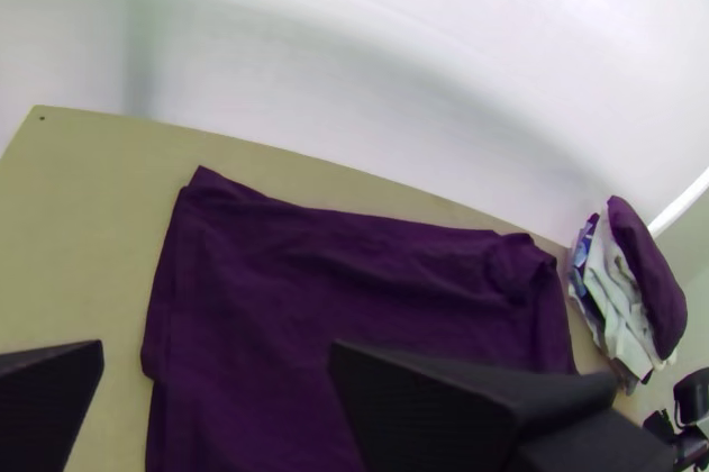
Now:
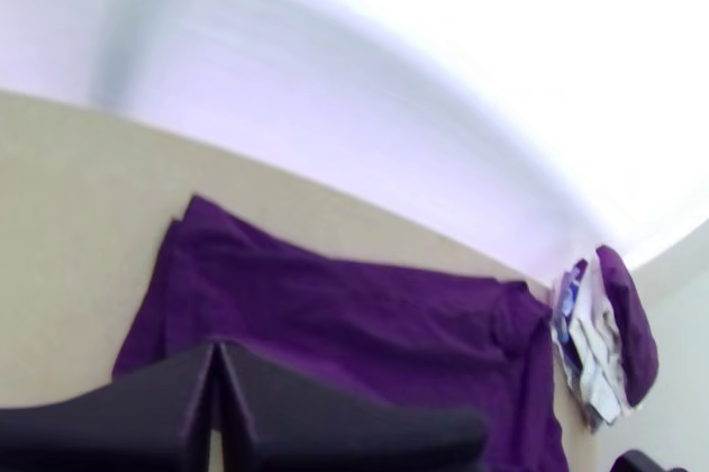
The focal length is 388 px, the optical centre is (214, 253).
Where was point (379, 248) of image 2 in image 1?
[367, 205]
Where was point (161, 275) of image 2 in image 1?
[172, 223]
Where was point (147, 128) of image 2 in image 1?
[165, 124]
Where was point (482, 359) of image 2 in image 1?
[479, 301]
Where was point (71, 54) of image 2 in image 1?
[103, 74]
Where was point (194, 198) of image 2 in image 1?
[199, 168]
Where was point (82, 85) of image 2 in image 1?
[115, 97]
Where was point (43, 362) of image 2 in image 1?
[83, 285]
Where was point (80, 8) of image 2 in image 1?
[105, 38]
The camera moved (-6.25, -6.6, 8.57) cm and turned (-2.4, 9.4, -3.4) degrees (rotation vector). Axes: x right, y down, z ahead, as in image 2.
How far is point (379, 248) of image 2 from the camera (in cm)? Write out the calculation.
Match in image 1: (367, 205)
Lens distortion: too large to triangulate
Estimated depth ≈ 40.1 cm
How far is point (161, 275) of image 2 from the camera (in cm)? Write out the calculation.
Match in image 1: (172, 223)
Lens distortion: small
With the camera's turn undone = (172, 223) rotated by (2.4, -9.4, 3.4) degrees = (108, 201)
Parallax in y = 201 − 275 = -74 px
Pixels from centre = 201 − 253 = -52 px
Depth = (focal length × move down − pixels from centre × move ahead) ÷ parallax = (388 × (-6.6) − (-52) × 8.57) ÷ (-74) = (-2560.8 − (-445.64)) ÷ (-74) = -2115.16 ÷ (-74) = 28.6 cm
